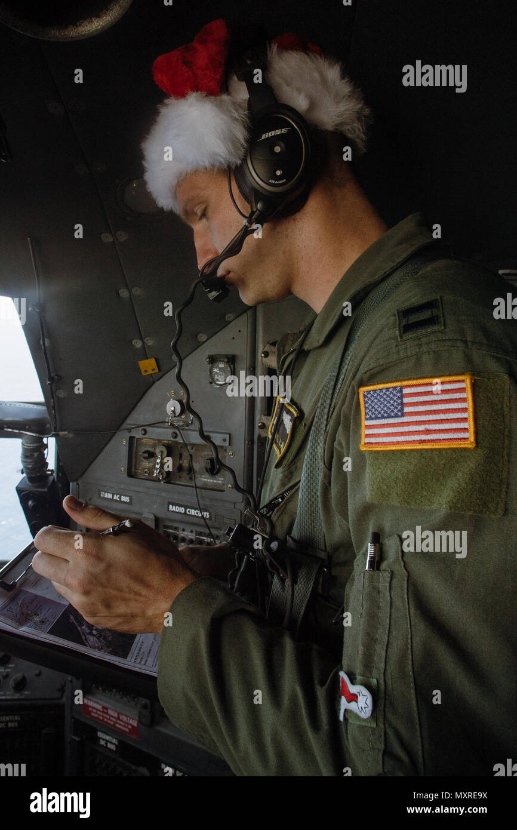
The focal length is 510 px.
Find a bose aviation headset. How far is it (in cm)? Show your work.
Location: (266, 153)
Edges: (224, 297), (264, 31)
Size in pixels = √((264 - 224)² + (297 - 31)²) = 269 px
Actual size ≈ 27.0 cm
Distance = focal length · actual size / size in pixels = 510 · 27.0 / 269 = 51.2 cm
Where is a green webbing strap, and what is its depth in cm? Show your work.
Location: (314, 453)
Edges: (278, 616), (411, 257)
Size in pixels = √((411 - 278)² + (616 - 257)²) = 383 px
Actual size ≈ 34.3 cm
Distance = focal length · actual size / size in pixels = 510 · 34.3 / 383 = 45.7 cm
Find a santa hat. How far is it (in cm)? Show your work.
Location: (225, 113)
Edges: (144, 141), (342, 74)
Size in pixels = √((342 - 144)² + (141 - 74)²) = 209 px
Actual size ≈ 22.4 cm
Distance = focal length · actual size / size in pixels = 510 · 22.4 / 209 = 54.7 cm
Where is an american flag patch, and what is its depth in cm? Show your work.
Location: (418, 414)
Edges: (361, 419), (473, 409)
Size in pixels = √((473 - 361)² + (419 - 409)²) = 112 px
Actual size ≈ 7.3 cm
Distance = focal length · actual size / size in pixels = 510 · 7.3 / 112 = 33.2 cm
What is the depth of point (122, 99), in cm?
68.7
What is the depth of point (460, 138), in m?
0.639
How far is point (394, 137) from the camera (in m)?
0.659
